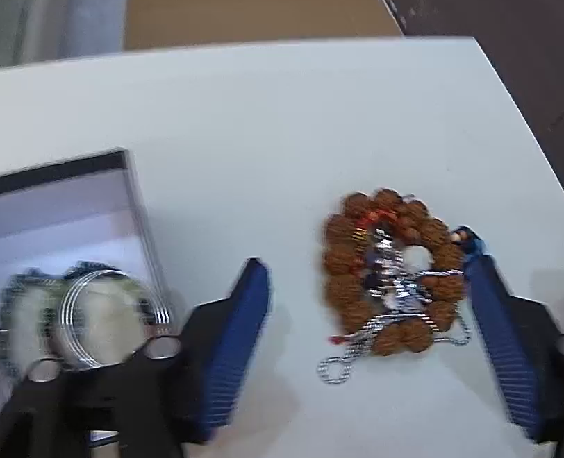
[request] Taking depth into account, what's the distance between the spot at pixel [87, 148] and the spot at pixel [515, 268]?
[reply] 28.8cm
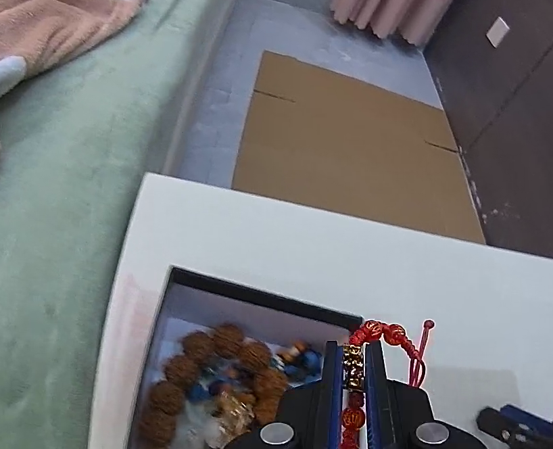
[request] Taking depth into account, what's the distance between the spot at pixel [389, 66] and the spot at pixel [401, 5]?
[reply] 25.4cm
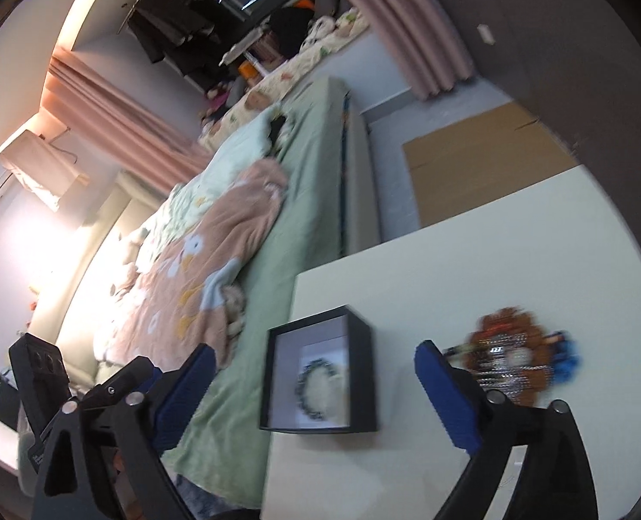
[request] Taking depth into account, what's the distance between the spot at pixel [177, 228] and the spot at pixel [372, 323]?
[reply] 108.5cm
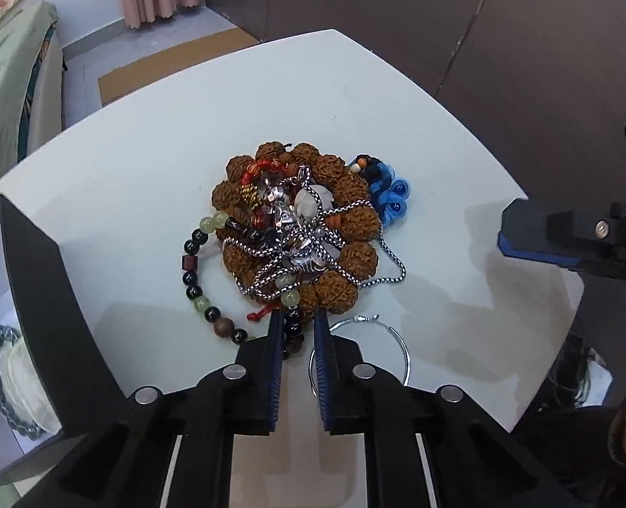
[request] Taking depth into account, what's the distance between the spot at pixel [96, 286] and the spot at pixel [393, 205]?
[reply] 17.2cm
